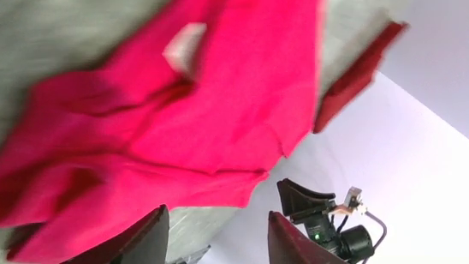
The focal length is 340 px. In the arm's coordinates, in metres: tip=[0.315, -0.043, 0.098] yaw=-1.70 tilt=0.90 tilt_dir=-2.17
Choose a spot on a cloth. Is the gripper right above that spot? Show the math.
Cloth: pixel (119, 140)
Spot straight below the gripper: (97, 105)
Gap right in the picture ≈ -0.002 m
Gap up in the picture ≈ -0.043 m
Picture right, in the arm's axes = (cos(yaw), sin(yaw)) = (cos(-1.70), sin(-1.70)) = (-0.129, -0.992)
Picture up, in the arm's axes = (-sin(yaw), cos(yaw)) = (0.992, -0.129)
Move = gap right × picture right + gap up × picture up = -0.002 × (-0.129, -0.992) + (-0.043) × (0.992, -0.129) = (-0.042, 0.008) m
Goal = tip + move = (0.315, -0.043) + (-0.042, 0.008) = (0.273, -0.035) m
Length of the move = √((-0.042)² + 0.008²) = 0.043 m
Lined up (within 0.02 m)? 0.043 ≥ 0.02, so no
